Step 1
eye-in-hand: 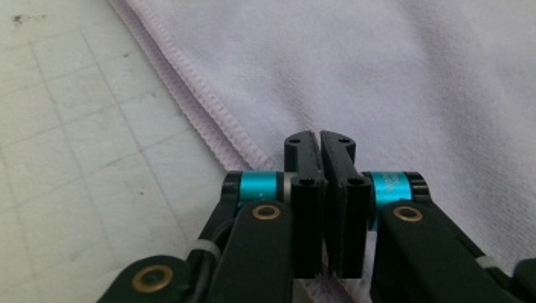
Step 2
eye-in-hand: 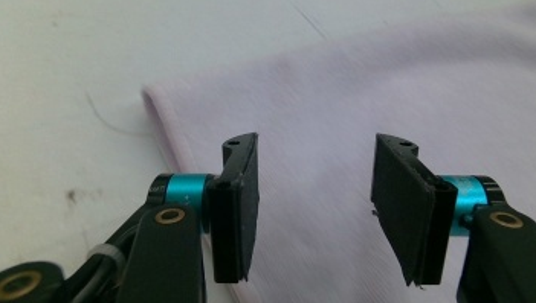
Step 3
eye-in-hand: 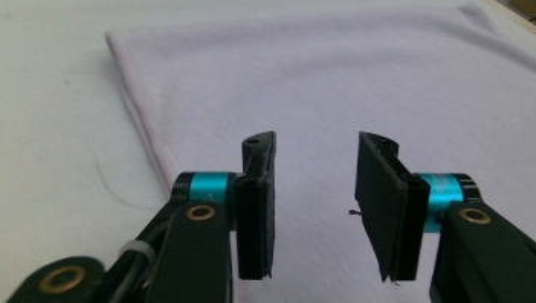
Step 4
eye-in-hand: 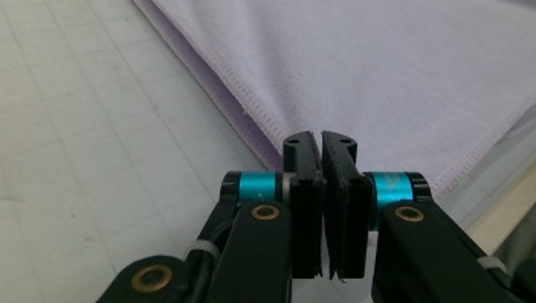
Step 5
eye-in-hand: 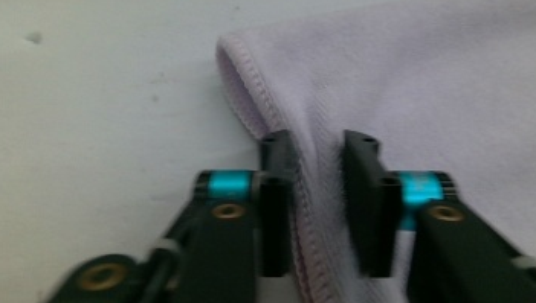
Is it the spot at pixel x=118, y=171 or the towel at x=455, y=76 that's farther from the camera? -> the towel at x=455, y=76
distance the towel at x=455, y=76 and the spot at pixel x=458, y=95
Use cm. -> about 1.1 cm
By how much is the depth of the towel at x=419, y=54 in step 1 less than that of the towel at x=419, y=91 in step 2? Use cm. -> 5.5 cm
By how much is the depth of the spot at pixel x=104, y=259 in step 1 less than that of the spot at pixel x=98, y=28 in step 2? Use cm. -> 9.2 cm
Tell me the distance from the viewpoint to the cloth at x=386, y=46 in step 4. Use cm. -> about 22.1 cm
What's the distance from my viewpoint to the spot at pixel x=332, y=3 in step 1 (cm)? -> about 16.4 cm
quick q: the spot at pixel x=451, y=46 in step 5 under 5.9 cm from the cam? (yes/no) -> no
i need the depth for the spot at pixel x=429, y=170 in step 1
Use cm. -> about 10.6 cm
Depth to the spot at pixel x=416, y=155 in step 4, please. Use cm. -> about 16.7 cm
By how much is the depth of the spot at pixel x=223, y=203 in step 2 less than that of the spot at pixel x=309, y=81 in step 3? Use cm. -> 15.2 cm
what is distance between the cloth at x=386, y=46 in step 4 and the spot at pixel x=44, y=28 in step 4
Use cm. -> about 20.2 cm
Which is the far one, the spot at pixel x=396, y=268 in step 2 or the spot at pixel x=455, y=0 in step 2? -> the spot at pixel x=455, y=0 in step 2
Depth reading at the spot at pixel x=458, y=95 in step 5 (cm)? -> about 12.7 cm
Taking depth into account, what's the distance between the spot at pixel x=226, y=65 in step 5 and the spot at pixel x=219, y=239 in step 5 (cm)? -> about 6.8 cm
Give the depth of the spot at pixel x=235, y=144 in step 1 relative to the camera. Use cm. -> about 10.1 cm
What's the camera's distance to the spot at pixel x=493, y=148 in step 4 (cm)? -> about 18.3 cm
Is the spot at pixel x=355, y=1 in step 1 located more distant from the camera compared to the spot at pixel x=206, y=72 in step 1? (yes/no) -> yes
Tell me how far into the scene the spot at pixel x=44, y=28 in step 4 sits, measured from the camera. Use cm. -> about 17.3 cm
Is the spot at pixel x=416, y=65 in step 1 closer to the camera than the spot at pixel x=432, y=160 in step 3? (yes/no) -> yes
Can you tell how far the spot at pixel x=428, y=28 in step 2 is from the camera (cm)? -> about 24.8 cm
